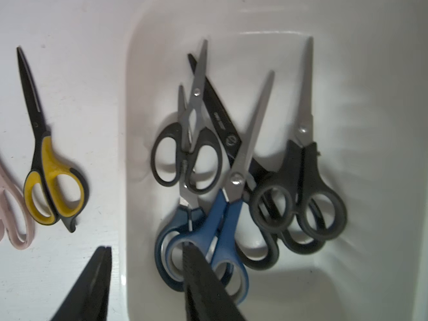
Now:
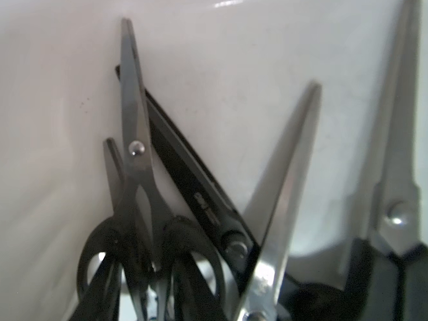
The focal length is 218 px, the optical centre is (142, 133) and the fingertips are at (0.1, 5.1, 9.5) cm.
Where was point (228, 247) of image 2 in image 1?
[227, 138]
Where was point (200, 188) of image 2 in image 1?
[217, 111]
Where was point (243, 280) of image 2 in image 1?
[233, 155]
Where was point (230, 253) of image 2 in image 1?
[227, 142]
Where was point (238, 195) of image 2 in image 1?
[236, 119]
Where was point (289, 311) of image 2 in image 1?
[254, 177]
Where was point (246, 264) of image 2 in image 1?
[235, 150]
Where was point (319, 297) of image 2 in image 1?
[269, 172]
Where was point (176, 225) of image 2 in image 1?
[205, 130]
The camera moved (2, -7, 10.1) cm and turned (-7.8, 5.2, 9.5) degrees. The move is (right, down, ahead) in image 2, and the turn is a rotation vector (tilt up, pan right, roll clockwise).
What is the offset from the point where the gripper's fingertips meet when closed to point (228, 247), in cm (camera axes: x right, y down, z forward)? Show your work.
Same point in image 1: (227, 138)
Lens distortion: small
Without the rotation = (227, 138) rotated by (7.8, -5.2, -9.5) degrees = (203, 96)
Disparity in y = 96 - 247 = -151 px
Pixels from centre = 96 - 133 = -37 px
Depth = (focal length * move down - pixels from centre * move ahead) / disparity = (218 * (-7) - (-37) * 10.1) / (-151) = (-1526 - (-373.7)) / (-151) = -1152.3 / (-151) = 7.6 cm
Right of the camera ≈ 3.1 cm
Down from the camera ≈ 3.7 cm
From the fingertips = (right, down, depth) - fingertips = (3.1, 3.7, 7.6) - (0.1, 5.1, 9.5) = (3.0, -1.4, -1.9) cm
Between the fingers? no
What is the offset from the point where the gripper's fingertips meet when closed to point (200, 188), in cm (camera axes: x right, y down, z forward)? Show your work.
Same point in image 1: (217, 111)
Lens distortion: small
Without the rotation = (217, 111) rotated by (7.8, -5.2, -9.5) degrees = (190, 71)
Disparity in y = 71 - 188 = -117 px
Pixels from centre = 71 - 133 = -62 px
Depth = (focal length * move down - pixels from centre * move ahead) / disparity = (218 * (-7) - (-62) * 10.1) / (-117) = (-1526 - (-626.2)) / (-117) = -899.8 / (-117) = 7.7 cm
Right of the camera ≈ 2.1 cm
Down from the camera ≈ 1.8 cm
From the fingertips = (right, down, depth) - fingertips = (2.1, 1.8, 7.7) - (0.1, 5.1, 9.5) = (2.0, -3.3, -1.8) cm
Between the fingers? no
